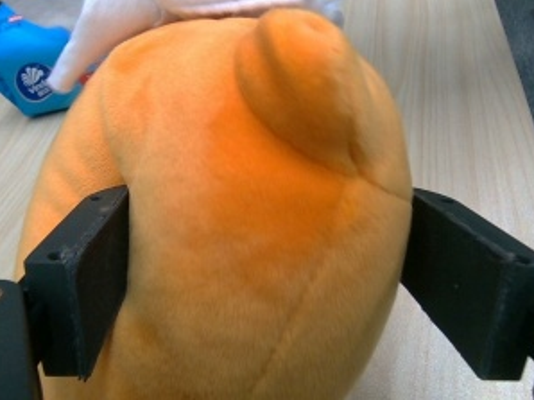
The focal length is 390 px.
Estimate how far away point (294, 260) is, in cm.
7.7
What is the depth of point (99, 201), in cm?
8.1
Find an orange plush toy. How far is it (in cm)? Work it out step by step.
Pixel: (232, 115)
Opposite edges: (31, 204), (409, 204)
Size in pixels = 409 - 31 = 378 px
Physical size ≈ 8.9 cm
Depth = focal length · physical size / size in pixels = 390 · 8.9 / 378 = 9.2 cm
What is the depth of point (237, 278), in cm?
8.5
